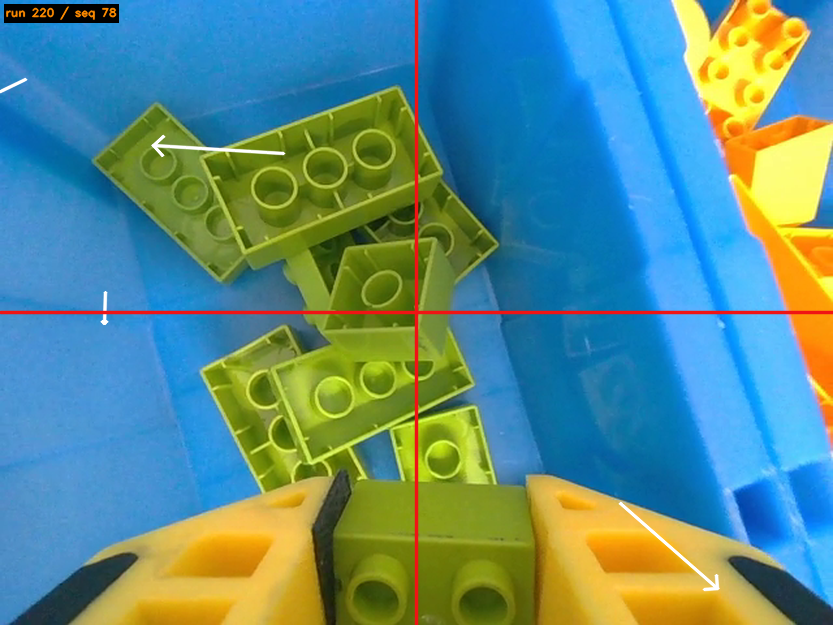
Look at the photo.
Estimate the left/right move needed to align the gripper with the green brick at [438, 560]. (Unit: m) 0.001 metres right
